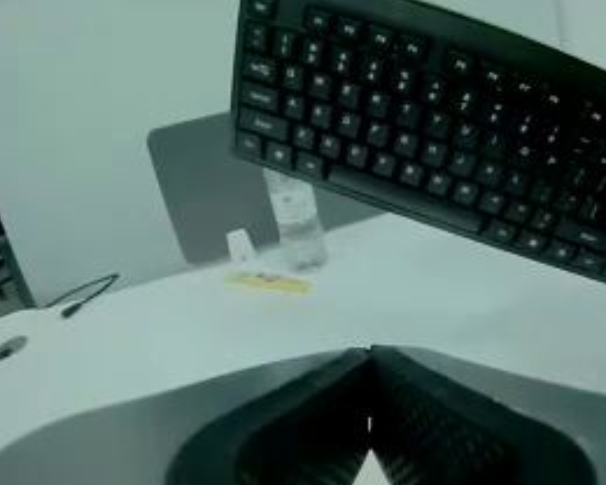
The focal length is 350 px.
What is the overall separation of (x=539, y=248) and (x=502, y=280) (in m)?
0.21

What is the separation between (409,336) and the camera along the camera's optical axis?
0.37 m

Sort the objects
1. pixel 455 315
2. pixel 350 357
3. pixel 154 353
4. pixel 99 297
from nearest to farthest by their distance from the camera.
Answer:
pixel 350 357
pixel 455 315
pixel 154 353
pixel 99 297

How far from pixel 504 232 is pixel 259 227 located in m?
0.46

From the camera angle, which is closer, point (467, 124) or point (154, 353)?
point (467, 124)

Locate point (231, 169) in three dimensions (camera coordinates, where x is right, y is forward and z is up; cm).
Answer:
(-11.8, 57.1, 11.7)

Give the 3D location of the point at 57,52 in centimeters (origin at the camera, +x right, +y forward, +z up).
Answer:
(-59.0, 68.1, 40.2)

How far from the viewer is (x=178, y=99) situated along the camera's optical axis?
2.510 feet

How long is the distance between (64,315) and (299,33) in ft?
2.04

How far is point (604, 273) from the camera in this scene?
201mm

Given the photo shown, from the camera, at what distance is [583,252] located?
0.20 m

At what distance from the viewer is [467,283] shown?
0.41 metres

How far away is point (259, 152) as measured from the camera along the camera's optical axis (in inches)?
9.58

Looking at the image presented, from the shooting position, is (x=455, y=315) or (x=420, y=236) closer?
(x=455, y=315)

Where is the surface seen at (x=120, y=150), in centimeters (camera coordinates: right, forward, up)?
(-43.4, 78.5, 19.9)

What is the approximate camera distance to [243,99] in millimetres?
222

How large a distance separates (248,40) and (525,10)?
1.12 meters

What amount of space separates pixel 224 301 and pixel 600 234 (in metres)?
0.47

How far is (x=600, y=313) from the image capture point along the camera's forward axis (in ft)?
0.96

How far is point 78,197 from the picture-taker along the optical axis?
80.5 cm

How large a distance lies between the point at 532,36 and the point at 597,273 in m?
1.06

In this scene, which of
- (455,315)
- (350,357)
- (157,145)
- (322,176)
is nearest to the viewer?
(350,357)

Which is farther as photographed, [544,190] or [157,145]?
[157,145]
